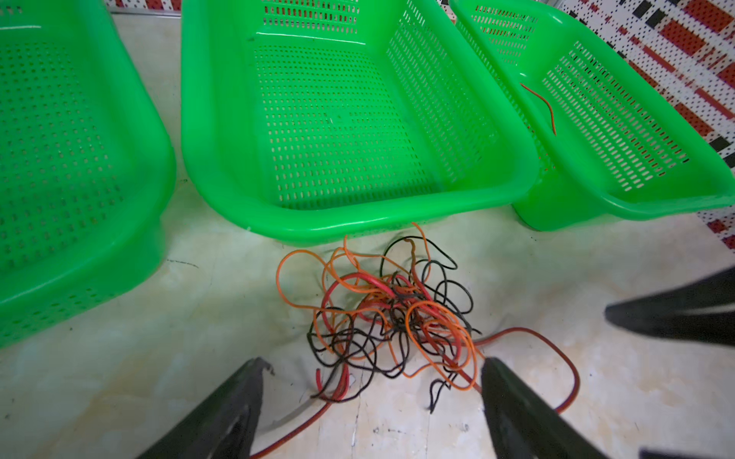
(1) How should the jaws travel relative to themselves to get to the green basket at column 88, row 166? A rough figure will do. Tell me briefly.
Solution: You'd move 9 inches left, 1 inch up and 6 inches forward.
